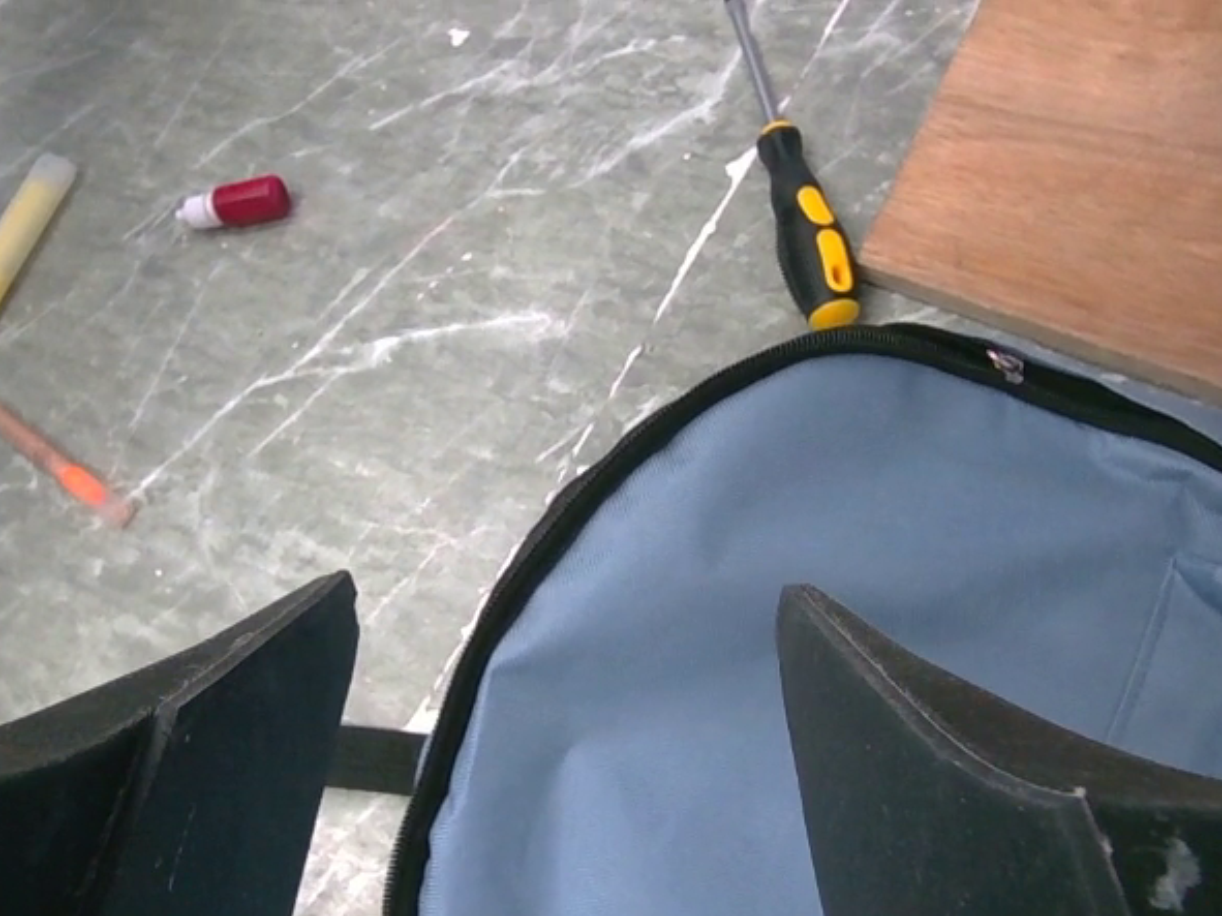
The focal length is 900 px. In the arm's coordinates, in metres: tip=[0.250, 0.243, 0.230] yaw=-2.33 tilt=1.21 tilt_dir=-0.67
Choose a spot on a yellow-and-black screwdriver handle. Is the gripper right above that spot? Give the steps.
Yellow-and-black screwdriver handle: at (815, 259)
Spot straight below the gripper: (682, 688)
Gap right in the image ≈ 0.053 m
Gap up in the image ≈ 0.176 m
Image right, in the arm's axes = (cos(yaw), sin(yaw)) = (cos(-2.33), sin(-2.33)) = (-0.688, -0.725)
Image up, in the arm's axes = (-sin(yaw), cos(yaw)) = (0.725, -0.688)
Move = gap right · image right + gap up · image up = 0.053 · (-0.688, -0.725) + 0.176 · (0.725, -0.688) = (0.091, -0.160) m
Target = tip + move = (0.250, 0.243) + (0.091, -0.160) = (0.341, 0.083) m
Length of the move = √(0.091² + (-0.160)²) = 0.184 m
Lined up (within 0.02 m)? 0.184 ≥ 0.02, so no
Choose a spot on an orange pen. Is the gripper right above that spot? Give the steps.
Orange pen: at (85, 486)
Spot straight below the gripper: (682, 688)
Gap right in the image ≈ -0.301 m
Gap up in the image ≈ 0.111 m
Image right, in the arm's axes = (cos(yaw), sin(yaw)) = (cos(-2.33), sin(-2.33)) = (-0.688, -0.725)
Image up, in the arm's axes = (-sin(yaw), cos(yaw)) = (0.725, -0.688)
Move = gap right · image right + gap up · image up = -0.301 · (-0.688, -0.725) + 0.111 · (0.725, -0.688) = (0.288, 0.142) m
Target = tip + move = (0.250, 0.243) + (0.288, 0.142) = (0.538, 0.385) m
Length of the move = √(0.288² + 0.142²) = 0.321 m
Lined up (within 0.02 m)? 0.321 ≥ 0.02, so no
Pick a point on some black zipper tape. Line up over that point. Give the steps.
Black zipper tape: at (1065, 393)
Spot straight below the gripper: (682, 688)
Gap right in the image ≈ 0.125 m
Gap up in the image ≈ 0.089 m
Image right, in the arm's axes = (cos(yaw), sin(yaw)) = (cos(-2.33), sin(-2.33)) = (-0.688, -0.725)
Image up, in the arm's axes = (-sin(yaw), cos(yaw)) = (0.725, -0.688)
Move = gap right · image right + gap up · image up = 0.125 · (-0.688, -0.725) + 0.089 · (0.725, -0.688) = (-0.021, -0.152) m
Target = tip + move = (0.250, 0.243) + (-0.021, -0.152) = (0.229, 0.091) m
Length of the move = √((-0.021)² + (-0.152)²) = 0.153 m
Lined up already (within 0.02 m)? 0.153 ≥ 0.02, so no
